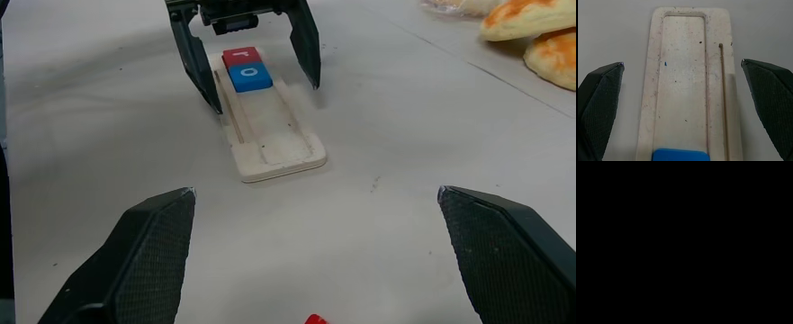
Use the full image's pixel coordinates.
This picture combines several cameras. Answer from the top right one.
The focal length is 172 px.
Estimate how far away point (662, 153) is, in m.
0.093
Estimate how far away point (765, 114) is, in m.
0.080
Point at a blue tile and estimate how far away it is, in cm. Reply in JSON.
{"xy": [681, 155], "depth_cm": 9.2}
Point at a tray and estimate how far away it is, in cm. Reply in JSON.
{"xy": [682, 83], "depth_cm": 11.4}
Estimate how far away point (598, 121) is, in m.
0.068
